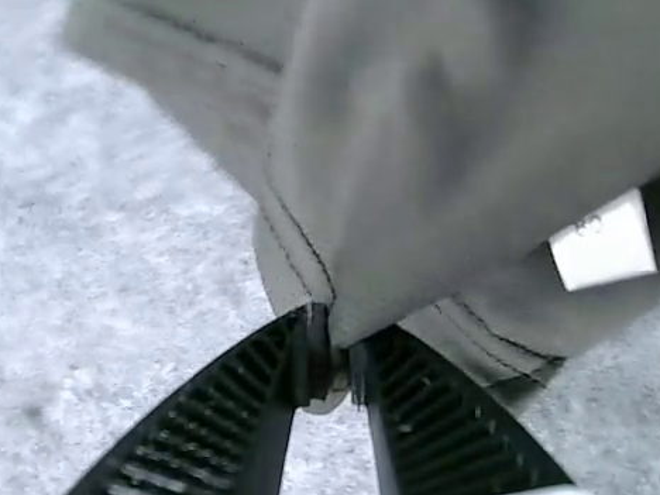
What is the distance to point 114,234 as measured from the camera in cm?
19.9

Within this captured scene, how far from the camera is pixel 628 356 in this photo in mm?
152

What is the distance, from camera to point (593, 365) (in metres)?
0.15

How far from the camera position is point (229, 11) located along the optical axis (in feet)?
0.51

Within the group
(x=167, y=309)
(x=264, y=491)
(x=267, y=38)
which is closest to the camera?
(x=264, y=491)

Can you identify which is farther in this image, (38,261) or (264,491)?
(38,261)

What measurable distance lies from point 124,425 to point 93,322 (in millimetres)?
35

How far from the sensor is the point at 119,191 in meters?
0.19

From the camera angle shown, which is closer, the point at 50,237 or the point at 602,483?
the point at 602,483

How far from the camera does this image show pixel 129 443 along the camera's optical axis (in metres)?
0.09

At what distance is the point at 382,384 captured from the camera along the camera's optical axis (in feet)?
0.35

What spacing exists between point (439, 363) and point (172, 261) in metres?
0.11

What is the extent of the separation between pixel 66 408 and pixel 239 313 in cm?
8.0

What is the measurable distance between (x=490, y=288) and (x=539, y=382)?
0.03 meters

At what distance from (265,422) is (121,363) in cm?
12.6

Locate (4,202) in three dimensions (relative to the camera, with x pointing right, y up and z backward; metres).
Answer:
(-0.103, 0.015, -0.209)

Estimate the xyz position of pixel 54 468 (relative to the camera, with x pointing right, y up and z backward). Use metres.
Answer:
(-0.097, -0.078, -0.235)

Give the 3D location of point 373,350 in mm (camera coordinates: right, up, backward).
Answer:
(8, -19, -117)

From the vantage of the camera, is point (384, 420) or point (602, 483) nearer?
point (384, 420)

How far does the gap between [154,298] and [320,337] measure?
9.0 centimetres

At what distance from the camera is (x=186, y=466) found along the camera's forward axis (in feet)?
0.29

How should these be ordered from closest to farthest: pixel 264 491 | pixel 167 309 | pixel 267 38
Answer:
pixel 264 491 → pixel 267 38 → pixel 167 309

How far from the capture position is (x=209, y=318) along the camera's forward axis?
7.59 inches
